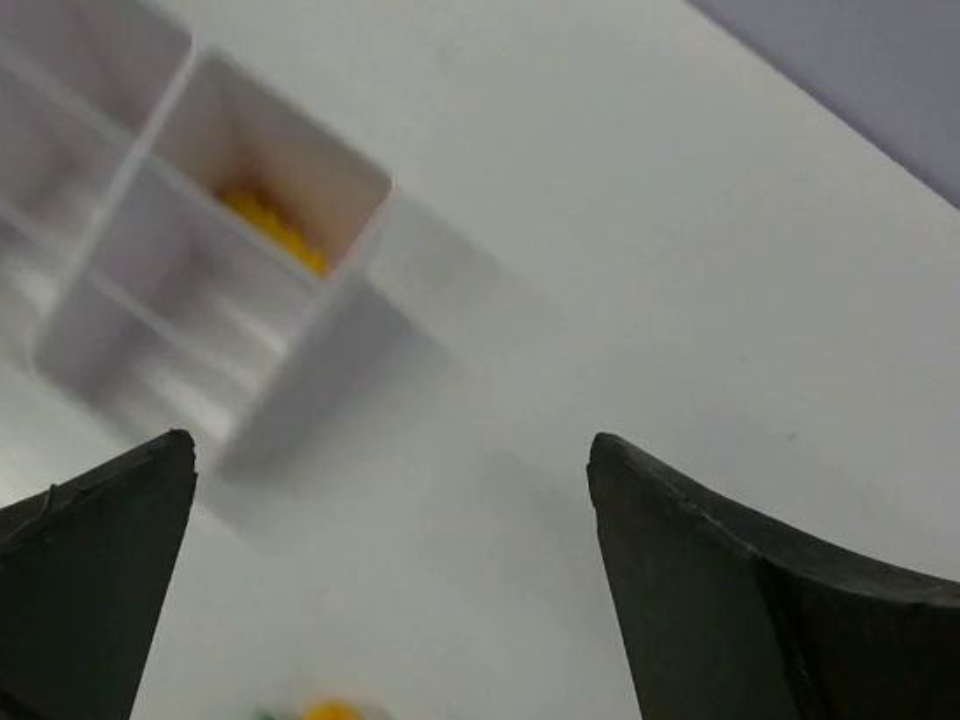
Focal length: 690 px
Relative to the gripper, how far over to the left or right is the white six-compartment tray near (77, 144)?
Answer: left 0.165 meters
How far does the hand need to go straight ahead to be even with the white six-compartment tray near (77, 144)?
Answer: approx. 0.221 meters
